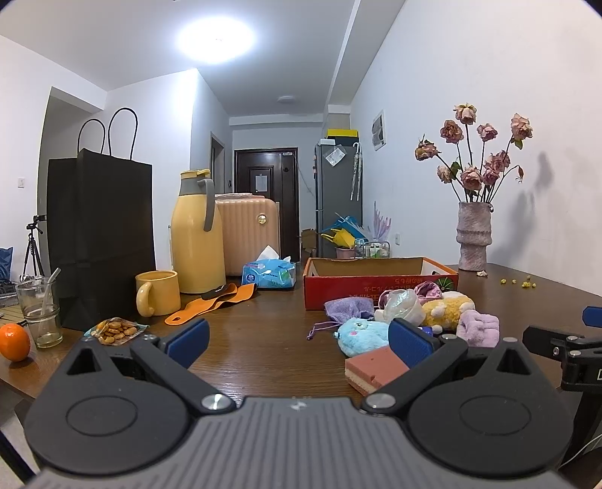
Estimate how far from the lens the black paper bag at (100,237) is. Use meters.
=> 0.414 meters
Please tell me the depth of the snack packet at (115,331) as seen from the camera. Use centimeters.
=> 38.6 centimeters
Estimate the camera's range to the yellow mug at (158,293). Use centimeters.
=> 50.9 centimeters
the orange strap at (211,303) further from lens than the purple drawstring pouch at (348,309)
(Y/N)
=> Y
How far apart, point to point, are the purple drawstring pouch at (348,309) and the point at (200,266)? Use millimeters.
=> 392 millimeters
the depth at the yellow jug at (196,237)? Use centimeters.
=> 65.7 centimeters
